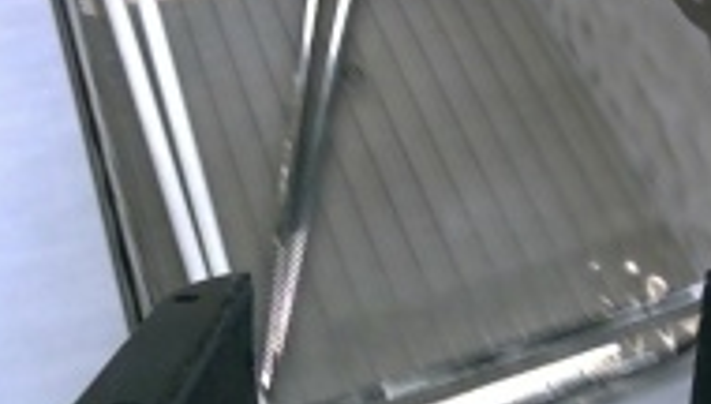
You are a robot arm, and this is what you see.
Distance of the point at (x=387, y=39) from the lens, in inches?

It's about 11.1 in away.

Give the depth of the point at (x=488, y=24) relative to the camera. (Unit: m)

Maybe 0.286 m.

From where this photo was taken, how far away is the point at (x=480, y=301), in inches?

About 9.0 in.

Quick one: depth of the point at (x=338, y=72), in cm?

It's 27.3 cm away.

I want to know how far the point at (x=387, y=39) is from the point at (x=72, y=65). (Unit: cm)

Looks like 12.8 cm.

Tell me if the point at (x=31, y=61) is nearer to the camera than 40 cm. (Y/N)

Y

